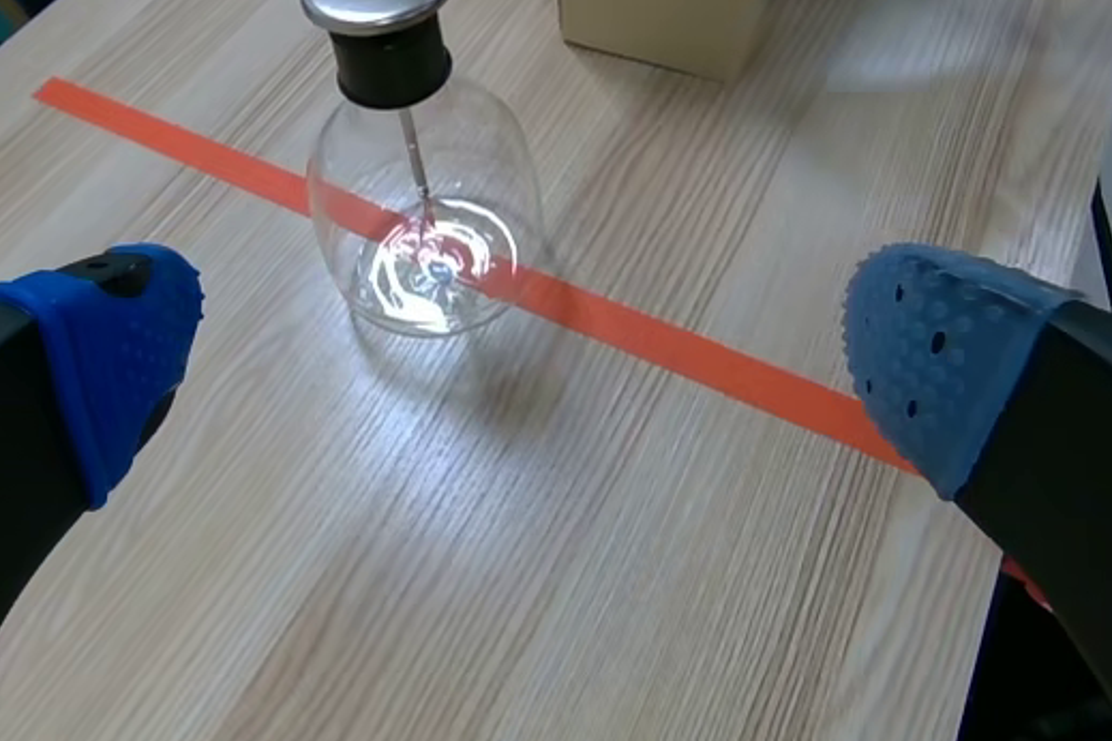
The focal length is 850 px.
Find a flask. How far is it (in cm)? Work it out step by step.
Location: (423, 195)
Endpoints: (309, 165), (506, 107)
Apparent size = sqrt((506 - 309)**2 + (165 - 107)**2) = 205 px
Real size ~ 7.9 cm
Depth = focal length * real size / apparent size = 850 * 7.9 / 205 = 32.8 cm
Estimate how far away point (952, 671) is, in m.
0.262
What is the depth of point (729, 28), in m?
0.399
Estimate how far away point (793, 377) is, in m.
0.327
